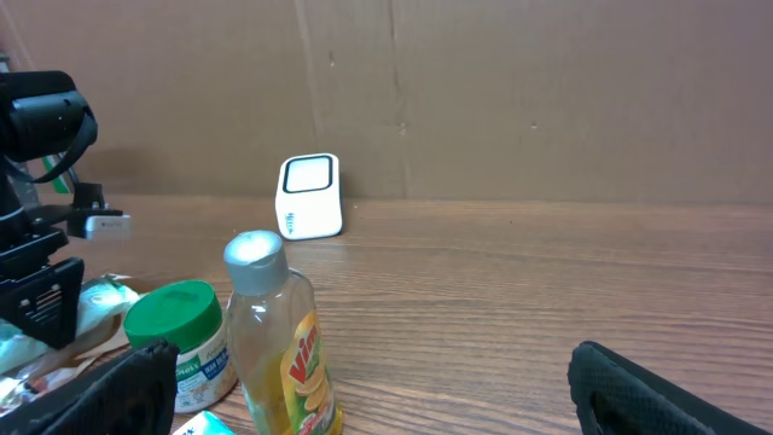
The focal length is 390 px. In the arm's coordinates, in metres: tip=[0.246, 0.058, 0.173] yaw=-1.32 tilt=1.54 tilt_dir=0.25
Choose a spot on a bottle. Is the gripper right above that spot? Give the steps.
Bottle: pixel (272, 324)
Spot straight below the gripper: below the image
Offset right in the image ≈ -0.067 m
Offset up in the image ≈ 0.094 m
Image right, in the arm's axes = (cos(yaw), sin(yaw)) = (cos(-1.32), sin(-1.32)) = (0.248, -0.969)
Image up, in the arm's axes = (-sin(yaw), cos(yaw)) = (0.969, 0.248)
Move = offset right × image right + offset up × image up = -0.067 × (0.248, -0.969) + 0.094 × (0.969, 0.248) = (0.074, 0.088) m
Target = tip + move = (0.246, 0.058) + (0.074, 0.088) = (0.320, 0.146) m
Length of the move = √(0.074² + 0.088²) = 0.115 m
Lined up (within 0.02 m)? 0.115 ≥ 0.02, so no
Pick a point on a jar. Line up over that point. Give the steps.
Jar: pixel (175, 314)
Spot straight below the gripper: below the image
Offset right in the image ≈ -0.166 m
Offset up in the image ≈ 0.157 m
Image right, in the arm's axes = (cos(yaw), sin(yaw)) = (cos(-1.32), sin(-1.32)) = (0.248, -0.969)
Image up, in the arm's axes = (-sin(yaw), cos(yaw)) = (0.969, 0.248)
Move = offset right × image right + offset up × image up = -0.166 × (0.248, -0.969) + 0.157 × (0.969, 0.248) = (0.111, 0.200) m
Target = tip + move = (0.246, 0.058) + (0.111, 0.200) = (0.357, 0.258) m
Length of the move = √(0.111² + 0.200²) = 0.229 m
Lined up already (within 0.02 m)? 0.229 ≥ 0.02, so no
